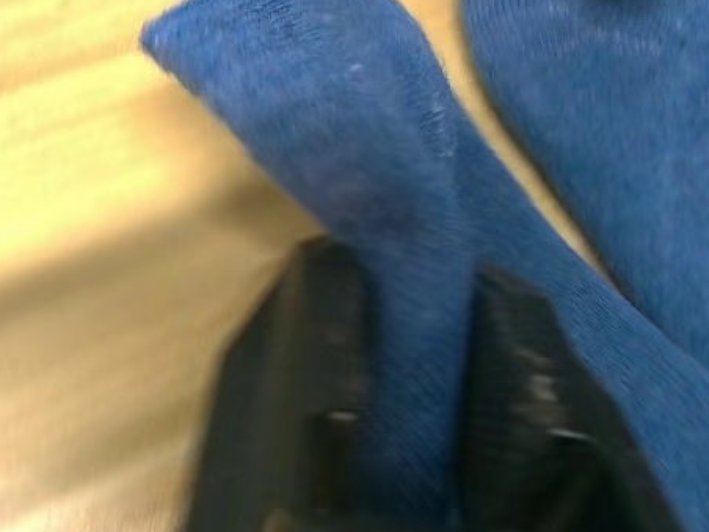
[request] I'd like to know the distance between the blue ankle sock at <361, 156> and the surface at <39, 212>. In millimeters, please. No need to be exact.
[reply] About 69 mm
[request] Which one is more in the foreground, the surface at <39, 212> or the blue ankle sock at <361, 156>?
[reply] The blue ankle sock at <361, 156>
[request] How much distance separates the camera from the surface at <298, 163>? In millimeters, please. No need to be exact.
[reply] About 73 mm
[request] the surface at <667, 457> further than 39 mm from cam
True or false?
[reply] True
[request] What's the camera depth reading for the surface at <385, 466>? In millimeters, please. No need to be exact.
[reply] About 75 mm
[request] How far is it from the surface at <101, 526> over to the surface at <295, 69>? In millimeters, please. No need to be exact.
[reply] About 74 mm
